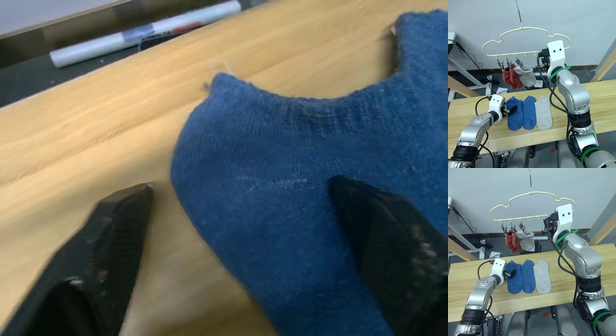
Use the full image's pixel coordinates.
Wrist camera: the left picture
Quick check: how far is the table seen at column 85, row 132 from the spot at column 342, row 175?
~0.105 meters
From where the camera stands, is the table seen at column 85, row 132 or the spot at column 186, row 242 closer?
the spot at column 186, row 242
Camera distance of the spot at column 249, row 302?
~0.092 meters
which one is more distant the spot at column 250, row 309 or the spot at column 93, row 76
the spot at column 93, row 76
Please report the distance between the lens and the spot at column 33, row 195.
~0.107 meters
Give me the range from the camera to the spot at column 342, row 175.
~0.095 meters
